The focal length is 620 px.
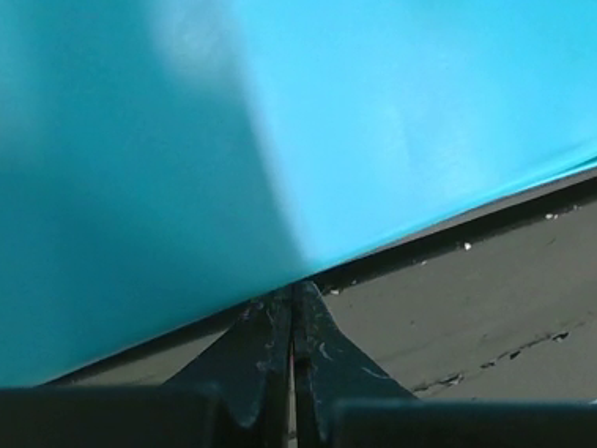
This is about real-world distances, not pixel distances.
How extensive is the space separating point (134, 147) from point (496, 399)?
224 millimetres

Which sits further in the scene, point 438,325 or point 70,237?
point 438,325

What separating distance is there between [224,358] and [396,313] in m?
0.14

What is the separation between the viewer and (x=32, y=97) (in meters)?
0.08

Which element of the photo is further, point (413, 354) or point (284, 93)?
point (413, 354)

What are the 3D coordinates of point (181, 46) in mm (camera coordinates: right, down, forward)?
(-16, -24, 84)

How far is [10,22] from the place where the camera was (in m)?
0.08

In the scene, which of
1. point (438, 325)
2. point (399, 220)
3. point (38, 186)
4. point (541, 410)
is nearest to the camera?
point (541, 410)

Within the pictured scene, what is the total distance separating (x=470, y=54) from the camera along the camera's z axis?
98 mm

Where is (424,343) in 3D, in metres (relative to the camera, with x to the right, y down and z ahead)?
(0.048, 0.045, 0.233)

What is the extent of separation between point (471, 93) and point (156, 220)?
0.179ft

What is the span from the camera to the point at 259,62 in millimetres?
88

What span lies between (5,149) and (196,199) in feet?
0.09

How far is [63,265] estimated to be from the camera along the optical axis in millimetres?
91

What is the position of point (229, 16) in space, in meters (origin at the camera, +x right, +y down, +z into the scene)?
(-0.010, -0.029, 0.085)

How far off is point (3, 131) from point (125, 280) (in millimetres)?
28

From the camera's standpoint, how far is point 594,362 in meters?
0.28

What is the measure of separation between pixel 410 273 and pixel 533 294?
0.197 ft

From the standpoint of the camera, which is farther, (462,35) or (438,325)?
(438,325)

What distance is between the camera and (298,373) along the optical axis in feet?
0.31

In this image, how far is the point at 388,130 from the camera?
0.322ft

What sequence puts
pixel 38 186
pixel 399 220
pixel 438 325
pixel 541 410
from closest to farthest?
pixel 541 410
pixel 38 186
pixel 399 220
pixel 438 325

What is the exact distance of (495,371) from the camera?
0.25 metres
